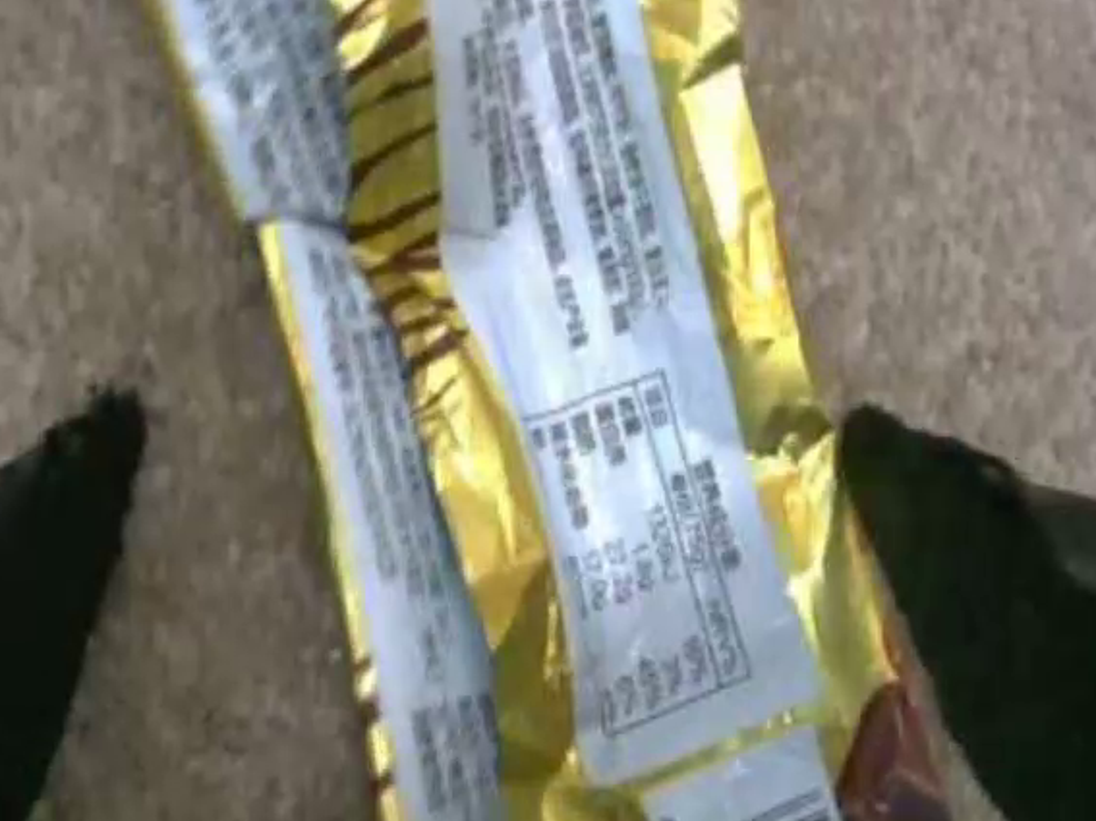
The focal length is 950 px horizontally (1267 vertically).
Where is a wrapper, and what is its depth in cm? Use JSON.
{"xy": [457, 26], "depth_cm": 12.8}
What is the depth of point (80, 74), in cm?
13.8
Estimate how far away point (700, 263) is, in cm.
13.3
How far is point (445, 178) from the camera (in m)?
0.131
